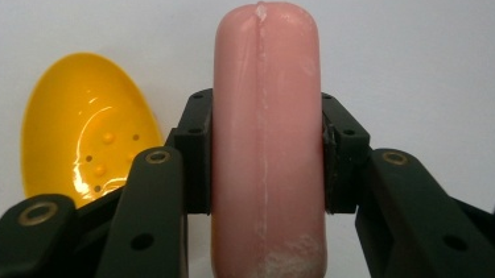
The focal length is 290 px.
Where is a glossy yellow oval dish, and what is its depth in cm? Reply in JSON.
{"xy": [87, 133], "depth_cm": 18.2}
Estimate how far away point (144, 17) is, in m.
0.244
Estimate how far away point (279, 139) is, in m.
0.077
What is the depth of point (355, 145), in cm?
7.6
